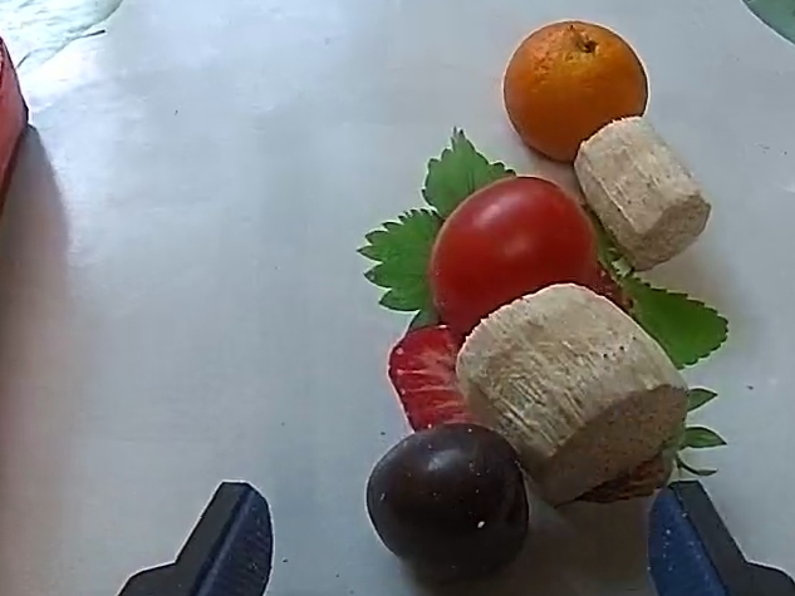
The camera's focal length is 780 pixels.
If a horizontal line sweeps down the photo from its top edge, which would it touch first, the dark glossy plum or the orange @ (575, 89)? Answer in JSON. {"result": "the orange"}
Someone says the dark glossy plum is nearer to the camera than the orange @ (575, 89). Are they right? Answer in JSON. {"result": "yes"}
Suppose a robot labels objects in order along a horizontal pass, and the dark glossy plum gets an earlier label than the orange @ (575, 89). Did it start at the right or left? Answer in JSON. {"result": "left"}
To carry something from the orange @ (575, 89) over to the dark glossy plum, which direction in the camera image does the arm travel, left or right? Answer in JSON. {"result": "left"}
